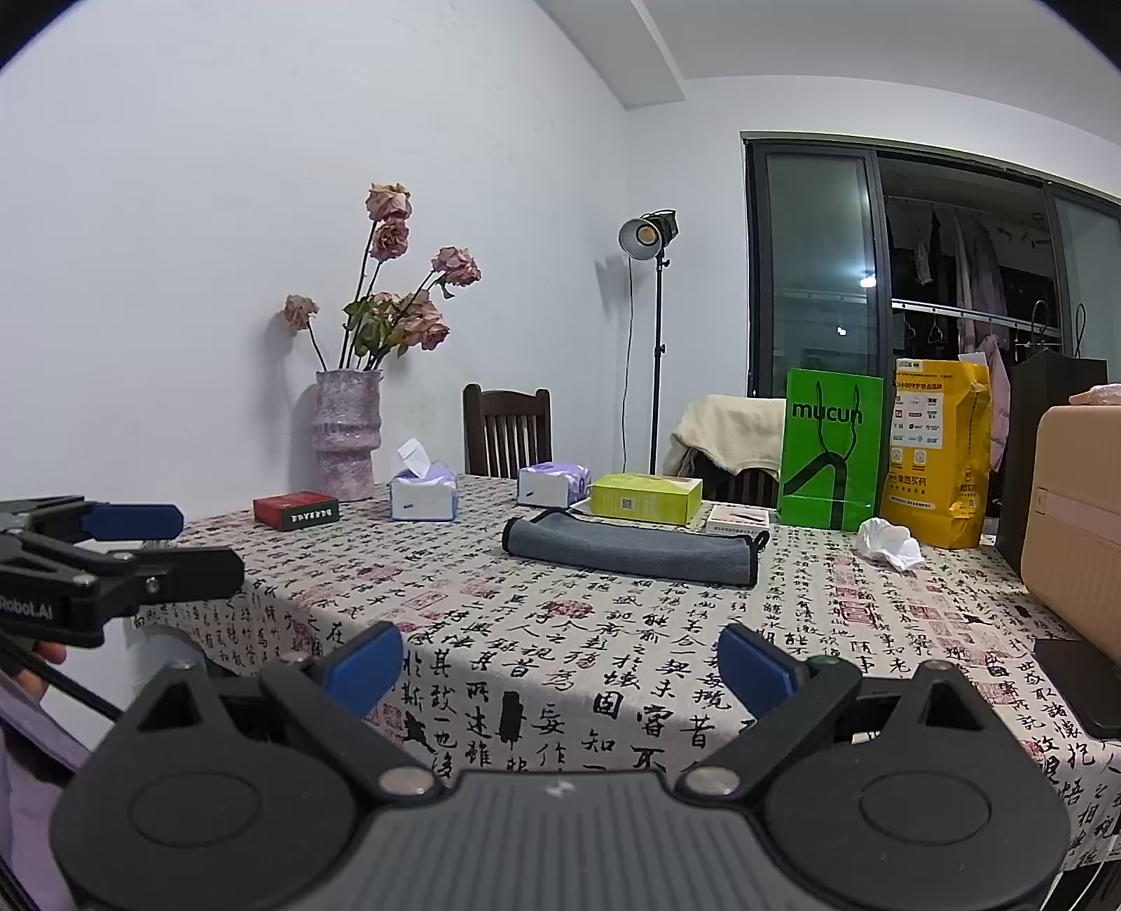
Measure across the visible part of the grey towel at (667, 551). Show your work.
Physical size ~ 28.4 cm
Edge pixels: (503, 533), (756, 561)
Size in the image = sqrt((756 - 503)**2 + (561 - 533)**2) = 255 px
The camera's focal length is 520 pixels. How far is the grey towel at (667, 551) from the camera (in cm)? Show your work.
Distance = focal length * physical size / size in the image = 520 * 28.4 / 255 = 57.9 cm
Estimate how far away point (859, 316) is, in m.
1.980
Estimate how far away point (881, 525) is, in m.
0.605
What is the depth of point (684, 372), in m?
2.230
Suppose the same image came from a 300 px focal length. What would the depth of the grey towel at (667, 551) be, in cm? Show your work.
Distance = focal length * physical size / size in the image = 300 * 28.4 / 255 = 33.4 cm
